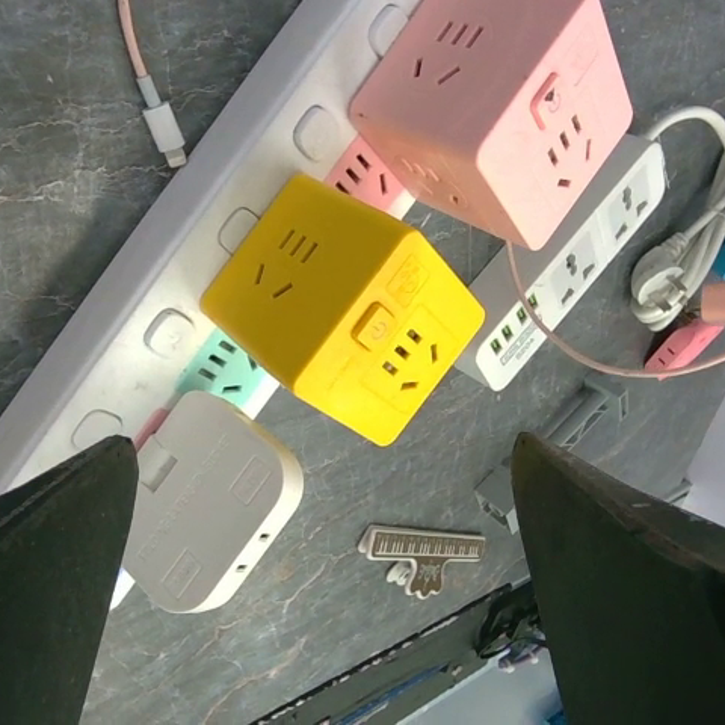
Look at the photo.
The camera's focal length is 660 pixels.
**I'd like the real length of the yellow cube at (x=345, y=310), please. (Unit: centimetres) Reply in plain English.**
The maximum extent of the yellow cube at (x=345, y=310) is roughly 8.1 centimetres.

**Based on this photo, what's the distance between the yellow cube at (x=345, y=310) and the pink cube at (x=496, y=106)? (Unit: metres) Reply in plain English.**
The distance from the yellow cube at (x=345, y=310) to the pink cube at (x=496, y=106) is 0.072 metres.

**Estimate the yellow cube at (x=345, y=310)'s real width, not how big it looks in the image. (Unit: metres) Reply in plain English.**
From the image, the width of the yellow cube at (x=345, y=310) is estimated at 0.057 metres.

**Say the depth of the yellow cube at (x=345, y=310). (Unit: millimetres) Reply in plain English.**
Relative to the camera, the yellow cube at (x=345, y=310) sits at a depth of 185 millimetres.

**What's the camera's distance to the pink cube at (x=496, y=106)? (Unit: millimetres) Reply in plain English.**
The estimated depth of the pink cube at (x=496, y=106) from the camera is 185 millimetres.

